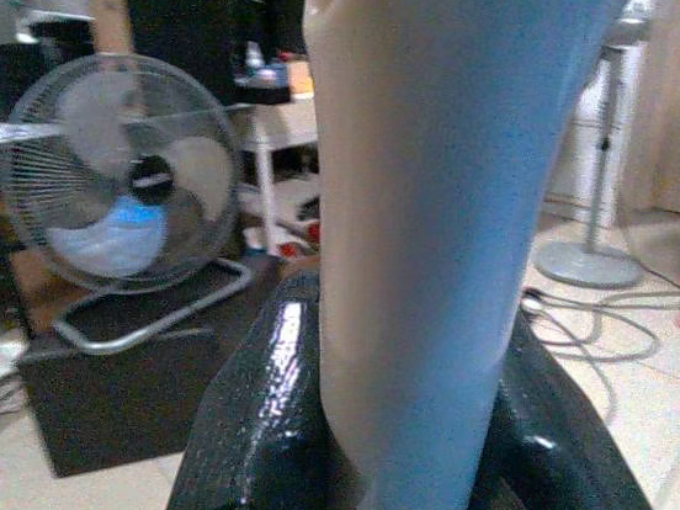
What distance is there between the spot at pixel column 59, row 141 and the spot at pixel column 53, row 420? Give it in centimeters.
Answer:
51.7 centimeters.
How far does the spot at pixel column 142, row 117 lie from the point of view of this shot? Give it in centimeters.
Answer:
89.4 centimeters.
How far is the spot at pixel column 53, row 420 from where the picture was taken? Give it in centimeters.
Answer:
93.9 centimeters.
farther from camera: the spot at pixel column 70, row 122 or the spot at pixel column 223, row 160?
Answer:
The spot at pixel column 223, row 160.
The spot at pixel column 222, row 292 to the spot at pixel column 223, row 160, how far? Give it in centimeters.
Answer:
27.2 centimeters.
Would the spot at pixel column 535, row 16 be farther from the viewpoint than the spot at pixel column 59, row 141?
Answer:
No.
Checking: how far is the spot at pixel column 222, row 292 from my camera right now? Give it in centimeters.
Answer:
105.2 centimeters.
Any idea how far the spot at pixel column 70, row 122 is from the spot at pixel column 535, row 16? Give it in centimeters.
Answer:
91.8 centimeters.
